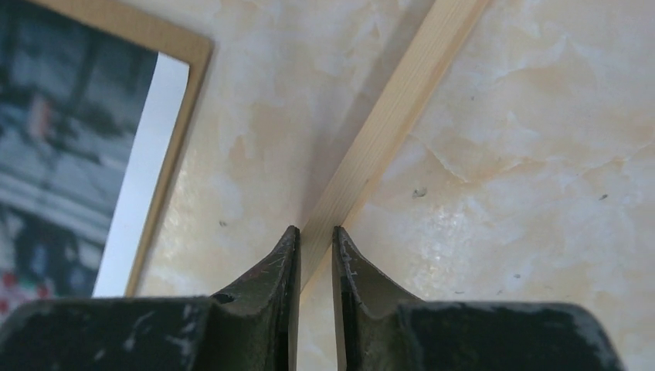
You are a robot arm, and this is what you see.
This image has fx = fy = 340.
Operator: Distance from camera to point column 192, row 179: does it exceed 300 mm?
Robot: nope
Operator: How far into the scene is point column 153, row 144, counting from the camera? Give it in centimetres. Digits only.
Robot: 16.4
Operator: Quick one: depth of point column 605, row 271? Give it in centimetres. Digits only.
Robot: 16.4
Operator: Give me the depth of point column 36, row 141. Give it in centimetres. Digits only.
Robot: 16.8
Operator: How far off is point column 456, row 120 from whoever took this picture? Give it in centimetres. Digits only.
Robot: 15.6
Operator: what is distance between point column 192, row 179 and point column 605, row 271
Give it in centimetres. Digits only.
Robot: 21.2
